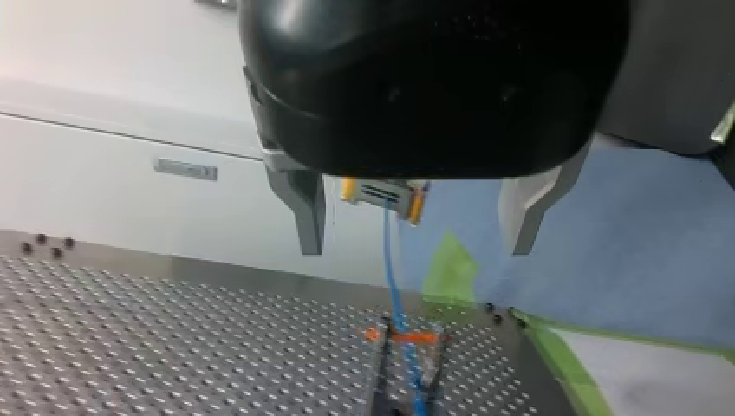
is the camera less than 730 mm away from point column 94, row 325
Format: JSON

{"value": true}

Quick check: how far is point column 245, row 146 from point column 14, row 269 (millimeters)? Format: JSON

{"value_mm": 580}

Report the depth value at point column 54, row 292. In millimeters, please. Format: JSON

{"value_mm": 498}

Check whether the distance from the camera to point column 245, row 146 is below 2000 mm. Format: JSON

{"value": true}

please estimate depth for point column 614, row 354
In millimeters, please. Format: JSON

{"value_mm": 619}

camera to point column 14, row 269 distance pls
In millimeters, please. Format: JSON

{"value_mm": 521}

